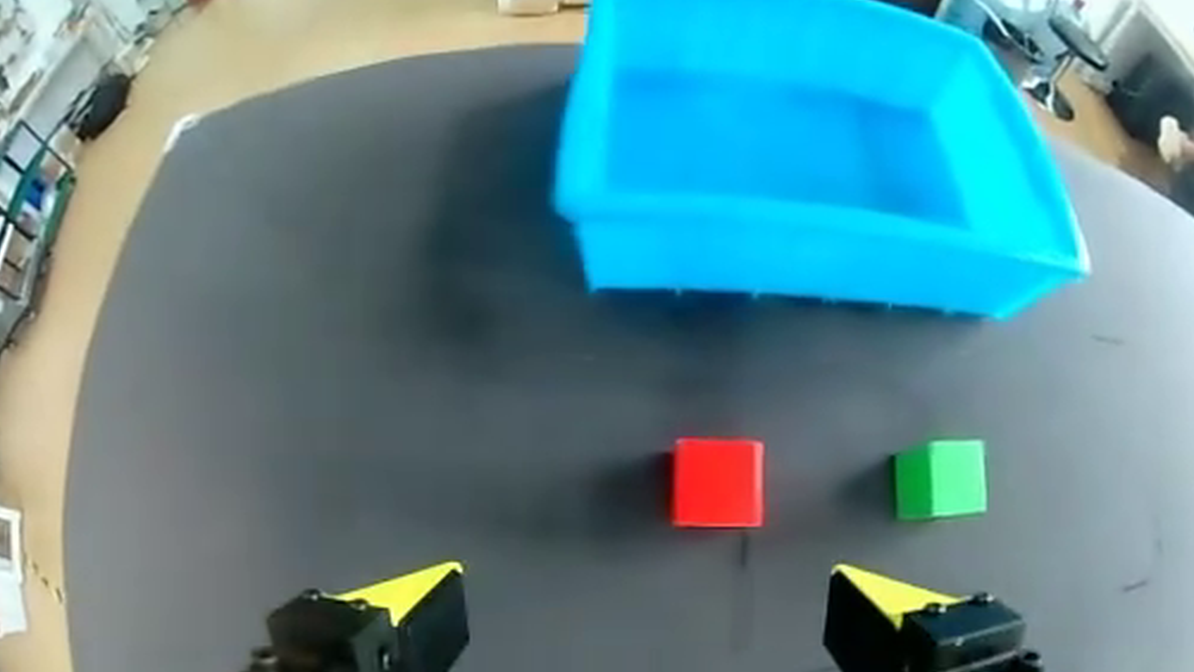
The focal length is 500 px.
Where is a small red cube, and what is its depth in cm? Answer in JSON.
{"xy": [720, 473], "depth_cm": 16.9}
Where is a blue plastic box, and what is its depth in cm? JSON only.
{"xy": [773, 139], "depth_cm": 23.8}
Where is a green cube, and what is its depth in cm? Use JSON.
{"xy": [942, 475], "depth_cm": 16.7}
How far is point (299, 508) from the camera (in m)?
0.188
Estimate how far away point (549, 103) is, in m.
0.252
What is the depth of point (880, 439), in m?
0.201
